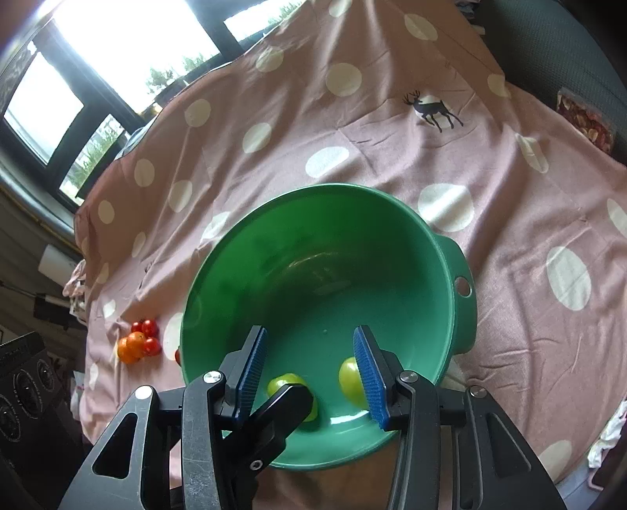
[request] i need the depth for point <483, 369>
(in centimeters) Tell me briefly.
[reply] In this image, the depth of point <483, 369> is roughly 13.8 cm.
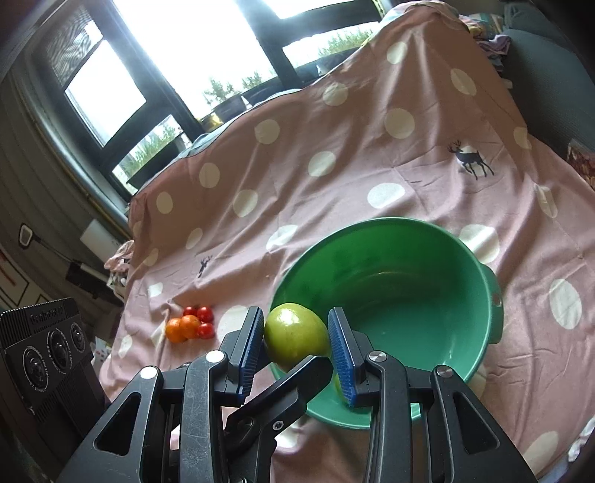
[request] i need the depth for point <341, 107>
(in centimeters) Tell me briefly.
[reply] In this image, the depth of point <341, 107> is roughly 44.3 cm.
